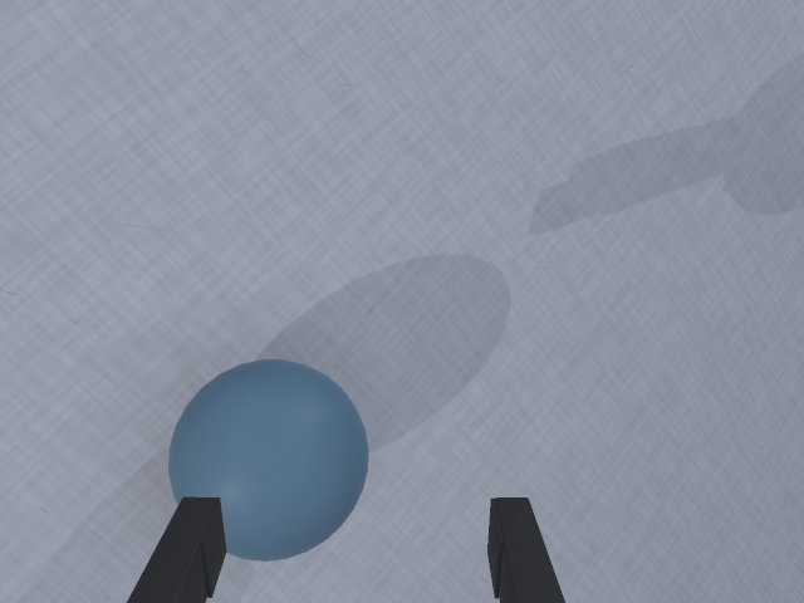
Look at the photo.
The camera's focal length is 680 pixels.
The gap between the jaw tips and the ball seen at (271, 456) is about 5.5 centimeters.
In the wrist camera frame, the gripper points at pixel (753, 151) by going up.
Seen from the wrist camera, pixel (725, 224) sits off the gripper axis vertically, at 0.3 centimeters up.
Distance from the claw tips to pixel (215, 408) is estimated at 7.6 centimeters.
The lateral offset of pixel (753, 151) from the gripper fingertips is 21.0 centimeters right.
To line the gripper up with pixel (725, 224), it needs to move 19.1 centimeters right.
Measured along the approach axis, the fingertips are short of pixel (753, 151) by 25.9 centimeters.
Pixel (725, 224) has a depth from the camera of 37.9 centimeters.
